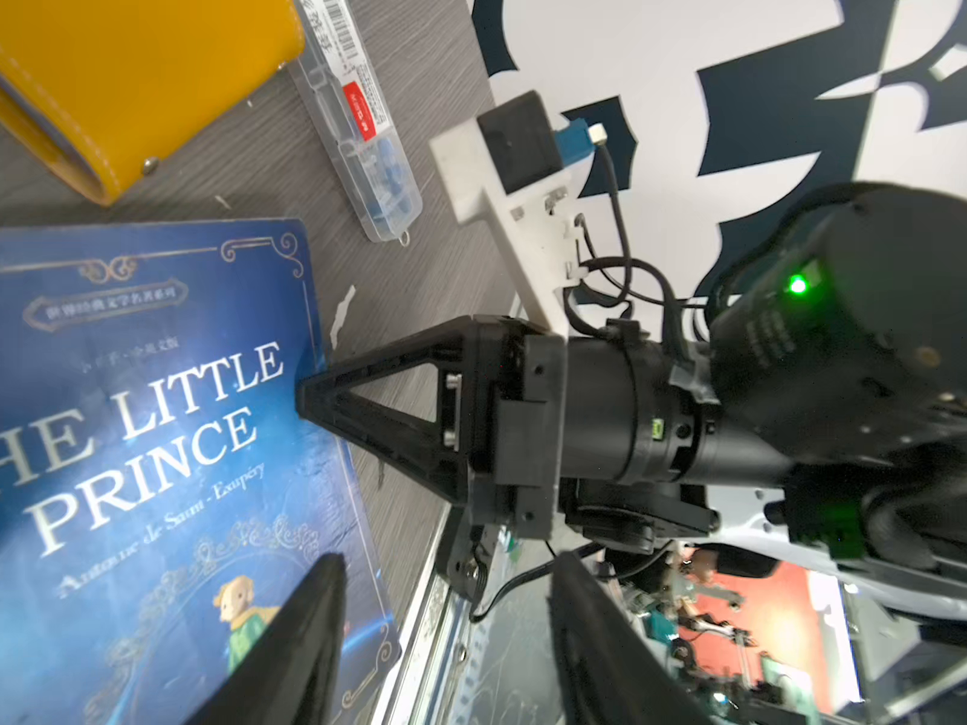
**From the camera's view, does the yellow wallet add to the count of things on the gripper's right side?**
no

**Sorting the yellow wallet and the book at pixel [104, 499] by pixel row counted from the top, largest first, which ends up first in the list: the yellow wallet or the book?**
the book

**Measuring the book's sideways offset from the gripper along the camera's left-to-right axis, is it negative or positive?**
negative

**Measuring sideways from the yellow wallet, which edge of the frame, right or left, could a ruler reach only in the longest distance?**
right

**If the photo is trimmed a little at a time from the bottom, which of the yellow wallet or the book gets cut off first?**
the book

